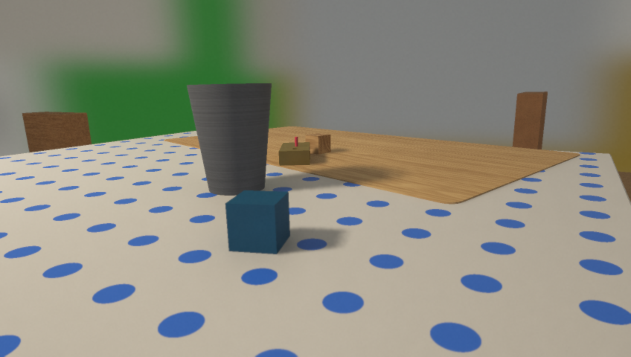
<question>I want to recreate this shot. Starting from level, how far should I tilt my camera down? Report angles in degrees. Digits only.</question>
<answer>13</answer>
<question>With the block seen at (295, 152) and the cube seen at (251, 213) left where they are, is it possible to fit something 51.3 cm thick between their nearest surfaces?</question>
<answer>no</answer>
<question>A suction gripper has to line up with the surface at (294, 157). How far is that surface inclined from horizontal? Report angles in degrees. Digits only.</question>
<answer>90</answer>
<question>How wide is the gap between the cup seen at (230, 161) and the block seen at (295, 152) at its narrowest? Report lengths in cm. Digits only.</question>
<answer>8.8</answer>
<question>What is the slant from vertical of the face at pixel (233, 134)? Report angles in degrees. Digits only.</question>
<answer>7</answer>
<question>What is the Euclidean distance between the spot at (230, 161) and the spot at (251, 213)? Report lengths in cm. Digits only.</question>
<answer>14.9</answer>
